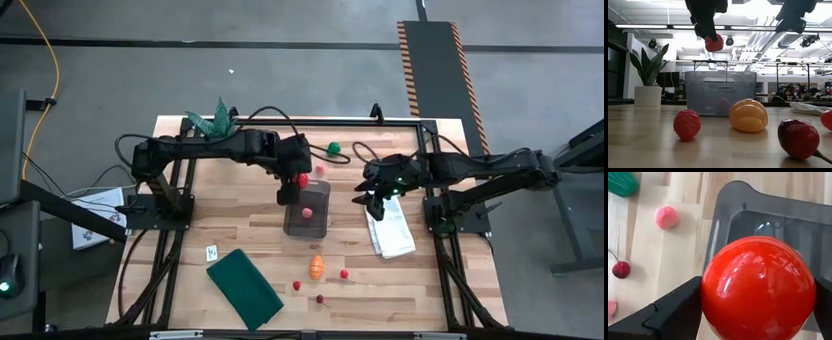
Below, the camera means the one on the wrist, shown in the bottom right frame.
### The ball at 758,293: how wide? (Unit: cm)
5.2 cm.

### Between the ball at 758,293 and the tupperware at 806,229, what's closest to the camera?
The ball.

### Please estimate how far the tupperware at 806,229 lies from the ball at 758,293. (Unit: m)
0.232 m.

